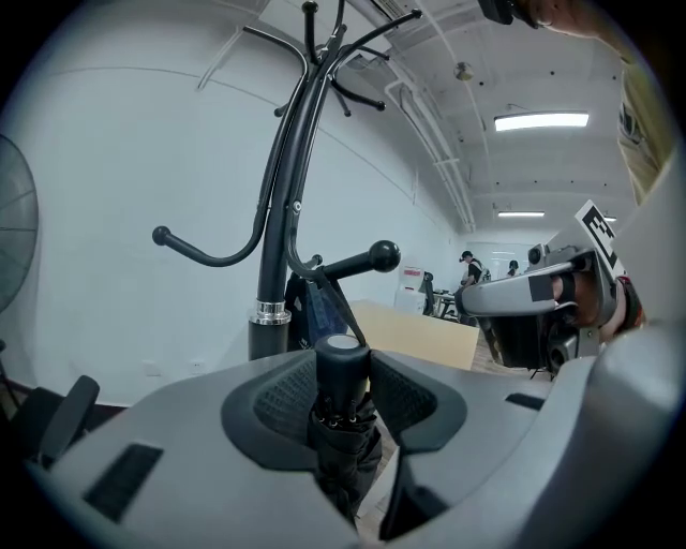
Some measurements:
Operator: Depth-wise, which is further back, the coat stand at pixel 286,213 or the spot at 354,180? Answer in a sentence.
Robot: Of the coat stand at pixel 286,213 and the spot at 354,180, the more distant from the viewpoint is the spot at 354,180.
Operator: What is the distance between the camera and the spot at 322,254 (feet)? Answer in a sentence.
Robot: Looking through the camera, the spot at 322,254 is about 4.4 ft away.
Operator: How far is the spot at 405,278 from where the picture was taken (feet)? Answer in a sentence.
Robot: Relative to the camera, the spot at 405,278 sits at a depth of 7.3 ft.
